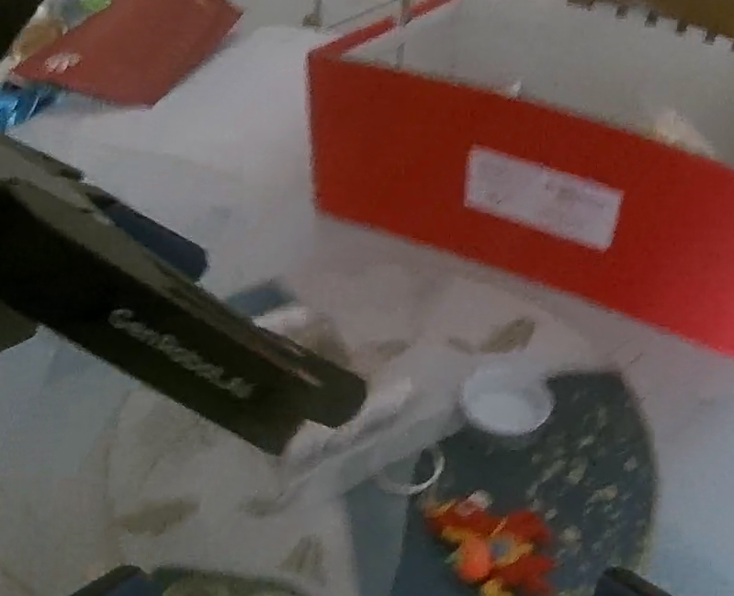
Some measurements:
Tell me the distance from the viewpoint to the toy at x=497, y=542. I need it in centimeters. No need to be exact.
23
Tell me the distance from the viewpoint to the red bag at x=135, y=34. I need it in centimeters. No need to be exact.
63
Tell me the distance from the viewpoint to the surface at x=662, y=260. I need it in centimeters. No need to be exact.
32
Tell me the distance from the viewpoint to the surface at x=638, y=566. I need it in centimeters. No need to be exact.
24
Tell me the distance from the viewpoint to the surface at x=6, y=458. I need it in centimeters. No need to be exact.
28
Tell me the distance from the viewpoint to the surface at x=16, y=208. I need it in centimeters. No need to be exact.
13
